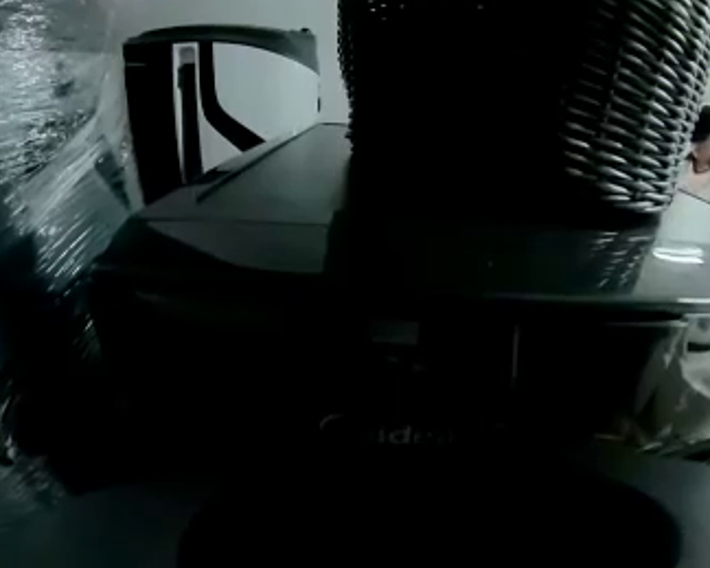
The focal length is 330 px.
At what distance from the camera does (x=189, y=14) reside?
1.066 m

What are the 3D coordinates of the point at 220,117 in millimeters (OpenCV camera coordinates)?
(-379, -439, 829)

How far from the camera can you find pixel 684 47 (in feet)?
0.373

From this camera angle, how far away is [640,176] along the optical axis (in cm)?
15.7

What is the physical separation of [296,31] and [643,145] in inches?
39.81

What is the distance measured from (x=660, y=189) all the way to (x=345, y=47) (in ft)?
0.860

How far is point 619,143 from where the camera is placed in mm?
150

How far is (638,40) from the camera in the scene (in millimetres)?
117

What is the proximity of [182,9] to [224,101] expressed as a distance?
73.5 centimetres

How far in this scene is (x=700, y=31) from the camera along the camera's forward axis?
0.107 meters

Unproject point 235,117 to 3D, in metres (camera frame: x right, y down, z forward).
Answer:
(-0.347, -0.455, 0.859)

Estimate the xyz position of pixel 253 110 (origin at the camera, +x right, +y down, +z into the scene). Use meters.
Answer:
(-0.304, -0.482, 0.872)

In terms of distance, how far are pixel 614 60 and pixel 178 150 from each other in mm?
1000

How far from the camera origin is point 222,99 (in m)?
0.824

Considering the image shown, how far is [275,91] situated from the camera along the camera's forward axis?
2.852ft

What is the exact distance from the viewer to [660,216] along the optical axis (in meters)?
0.172
